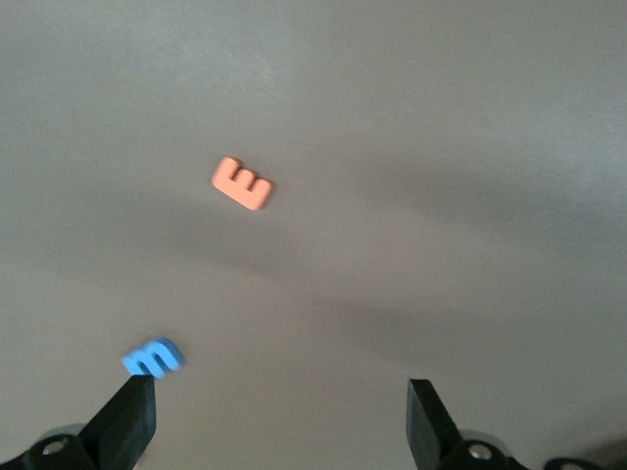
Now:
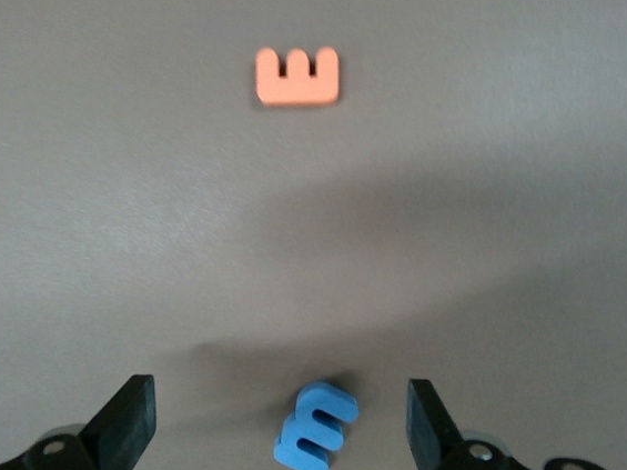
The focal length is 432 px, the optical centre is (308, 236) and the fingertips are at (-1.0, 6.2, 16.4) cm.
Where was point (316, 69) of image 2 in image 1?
[252, 187]
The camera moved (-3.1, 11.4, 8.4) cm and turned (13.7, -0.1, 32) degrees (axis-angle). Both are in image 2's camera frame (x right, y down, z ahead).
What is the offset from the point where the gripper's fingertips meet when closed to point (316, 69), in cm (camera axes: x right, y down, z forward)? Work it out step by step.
Same point in image 1: (252, 187)
Lens distortion: small
With the camera's turn undone = (252, 187) rotated by (-13.7, 0.1, -32) degrees = (263, 323)
Shift in y = 323 - 69 = 254 px
Pixels from centre = 323 - 236 = 87 px
Depth = (focal length * move down - pixels from centre * move ahead) / shift = (432 * 11.4 - 87 * 8.4) / 254 = (4924.8 - 730.8) / 254 = 4194 / 254 = 16.5 cm
Right of the camera = (x - centre x) * depth / focal length = (316 - 308) * 16.5 / 432 = 0.3 cm
Down from the camera = (y - centre y) * depth / focal length = (69 - 236) * 16.5 / 432 = -6.4 cm
From the fingertips = (right, down, depth) - fingertips = (0.3, -6.4, 16.5) - (-1.0, 6.2, 16.4) = (1.3, -12.6, 0.1) cm
Between the fingers? no
